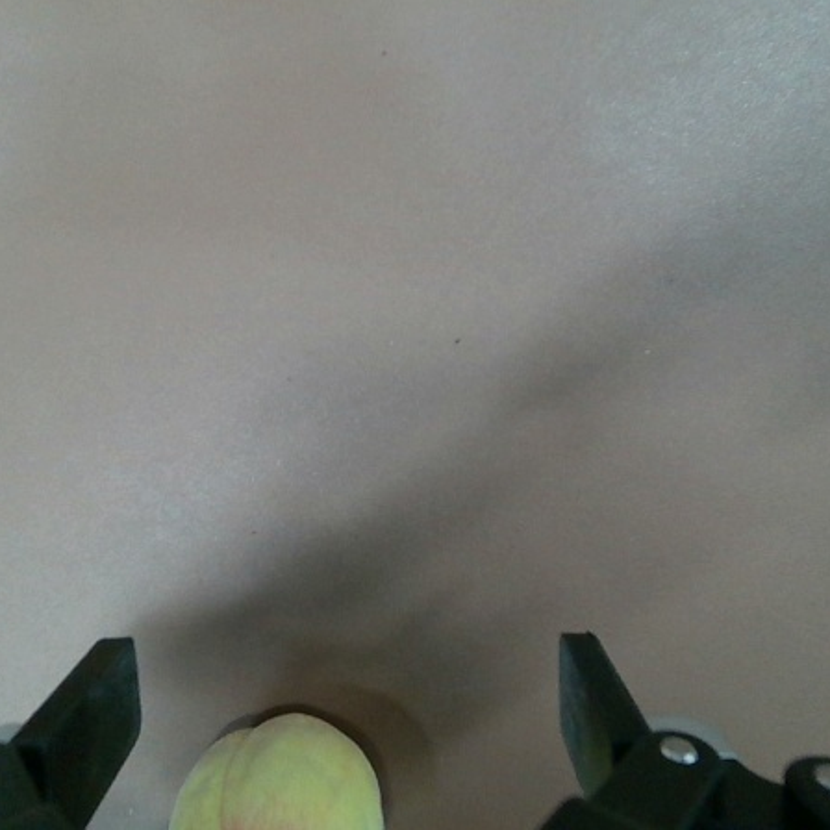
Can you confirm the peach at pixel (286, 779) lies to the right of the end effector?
No
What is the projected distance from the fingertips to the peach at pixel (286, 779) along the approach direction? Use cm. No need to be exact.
9 centimetres
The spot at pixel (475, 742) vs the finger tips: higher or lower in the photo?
Lower
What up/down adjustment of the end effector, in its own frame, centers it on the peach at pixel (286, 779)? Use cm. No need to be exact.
9 centimetres down
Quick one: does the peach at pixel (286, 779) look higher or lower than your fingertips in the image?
Lower
